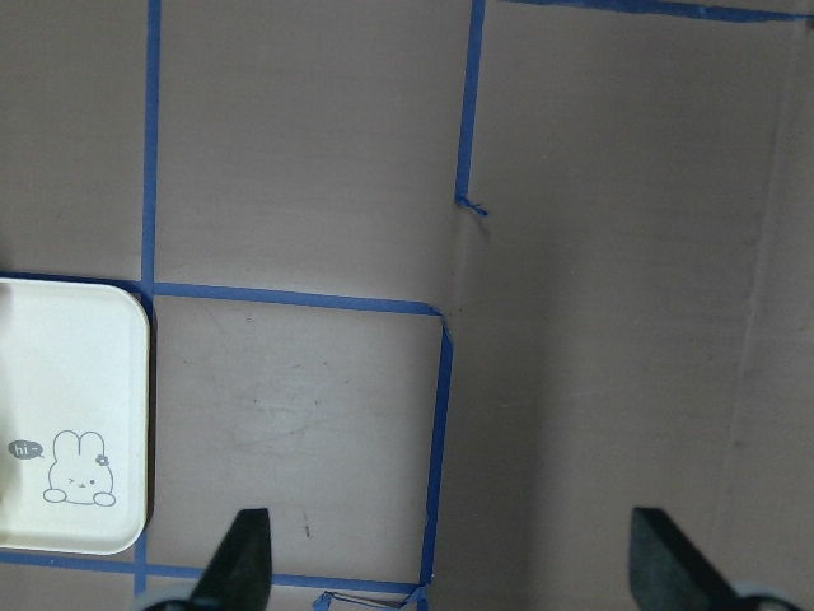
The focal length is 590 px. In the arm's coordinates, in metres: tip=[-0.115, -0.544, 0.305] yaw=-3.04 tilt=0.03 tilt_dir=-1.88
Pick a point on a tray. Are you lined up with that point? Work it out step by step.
Tray: at (74, 340)
Where the gripper would land: (423, 348)
Offset right in the picture ≈ -0.277 m
Offset up in the picture ≈ 0.012 m
Picture right, in the arm's axes = (cos(yaw), sin(yaw)) = (cos(-3.04), sin(-3.04)) = (-0.995, -0.101)
Picture up, in the arm's axes = (-sin(yaw), cos(yaw)) = (0.101, -0.995)
Move = offset right × picture right + offset up × picture up = -0.277 × (-0.995, -0.101) + 0.012 × (0.101, -0.995) = (0.277, 0.016) m
Target = tip + move = (-0.115, -0.544) + (0.277, 0.016) = (0.162, -0.528) m
Length of the move = √(0.277² + 0.016²) = 0.277 m
Lined up (within 0.02 m)? 0.277 ≥ 0.02, so no
